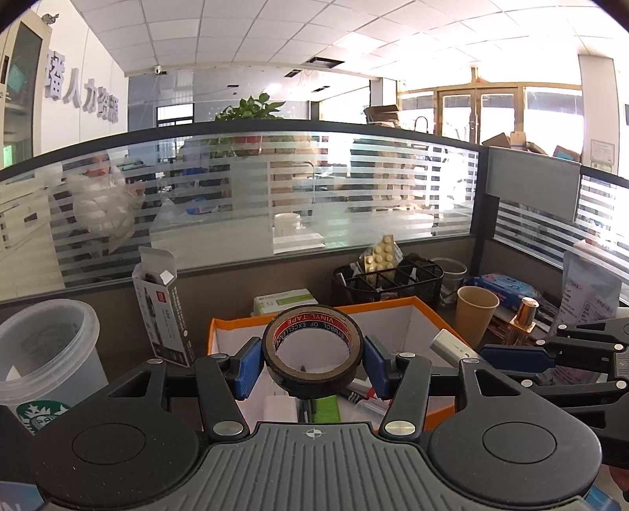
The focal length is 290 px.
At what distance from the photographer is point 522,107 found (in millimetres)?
2748

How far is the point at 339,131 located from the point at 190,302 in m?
0.361

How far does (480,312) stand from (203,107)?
5281 mm

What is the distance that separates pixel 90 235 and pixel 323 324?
0.388 metres

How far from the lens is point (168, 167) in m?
0.355

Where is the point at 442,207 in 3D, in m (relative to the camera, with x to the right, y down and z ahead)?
(0.273, -0.137, 0.578)

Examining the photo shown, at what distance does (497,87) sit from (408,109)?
1999 millimetres

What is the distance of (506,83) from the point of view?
281.9 centimetres

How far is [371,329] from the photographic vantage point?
0.411 m

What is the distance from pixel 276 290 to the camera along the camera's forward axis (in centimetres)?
48.7

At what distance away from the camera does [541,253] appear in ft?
1.626

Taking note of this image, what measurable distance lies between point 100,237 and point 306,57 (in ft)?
15.530

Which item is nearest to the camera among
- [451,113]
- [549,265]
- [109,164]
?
[109,164]

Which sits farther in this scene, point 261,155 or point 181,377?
point 261,155

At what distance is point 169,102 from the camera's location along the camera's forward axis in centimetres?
373.8

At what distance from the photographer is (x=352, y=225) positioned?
50.8cm

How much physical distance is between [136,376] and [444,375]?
10.7 cm

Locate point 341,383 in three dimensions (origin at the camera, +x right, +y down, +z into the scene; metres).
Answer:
(0.012, 0.053, 0.131)

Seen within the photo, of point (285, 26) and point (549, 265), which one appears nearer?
point (549, 265)

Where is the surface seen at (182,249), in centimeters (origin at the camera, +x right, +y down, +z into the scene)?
(-20.1, -3.3, 41.1)

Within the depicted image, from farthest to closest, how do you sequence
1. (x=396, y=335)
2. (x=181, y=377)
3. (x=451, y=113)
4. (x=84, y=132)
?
1. (x=451, y=113)
2. (x=84, y=132)
3. (x=396, y=335)
4. (x=181, y=377)

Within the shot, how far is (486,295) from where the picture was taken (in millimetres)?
449

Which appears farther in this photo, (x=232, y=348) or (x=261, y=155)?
(x=261, y=155)
